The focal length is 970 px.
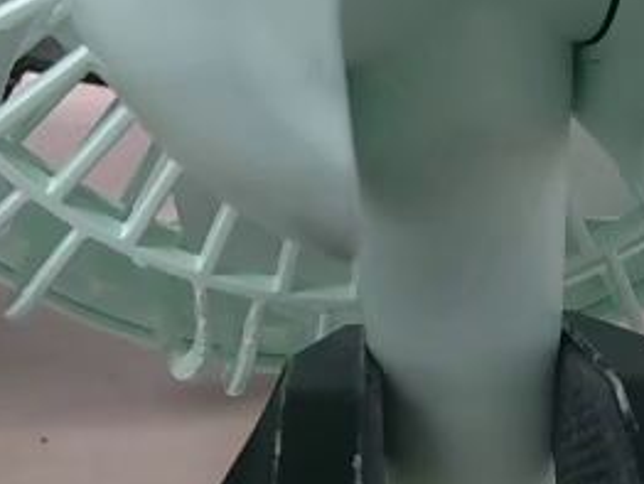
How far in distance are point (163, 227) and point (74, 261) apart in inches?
0.40

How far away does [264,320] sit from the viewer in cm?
10.9

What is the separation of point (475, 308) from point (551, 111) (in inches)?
0.70

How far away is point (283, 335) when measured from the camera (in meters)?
0.110

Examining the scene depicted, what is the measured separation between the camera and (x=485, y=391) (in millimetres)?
84

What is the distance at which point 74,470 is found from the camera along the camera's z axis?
0.830ft

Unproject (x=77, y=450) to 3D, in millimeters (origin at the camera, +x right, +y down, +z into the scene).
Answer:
(-65, 56, 258)

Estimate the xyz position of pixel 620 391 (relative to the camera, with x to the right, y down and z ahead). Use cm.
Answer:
(2.2, 1.1, 7.0)

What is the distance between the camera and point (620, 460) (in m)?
0.067

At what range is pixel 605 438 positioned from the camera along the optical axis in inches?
2.75

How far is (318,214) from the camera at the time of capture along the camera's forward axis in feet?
0.205

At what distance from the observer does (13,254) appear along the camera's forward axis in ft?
0.340

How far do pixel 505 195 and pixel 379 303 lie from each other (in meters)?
0.015

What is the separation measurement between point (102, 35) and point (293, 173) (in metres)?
0.015

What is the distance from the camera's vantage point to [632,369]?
0.073 metres

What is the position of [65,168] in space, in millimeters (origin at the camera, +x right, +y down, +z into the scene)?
(-26, -7, 100)
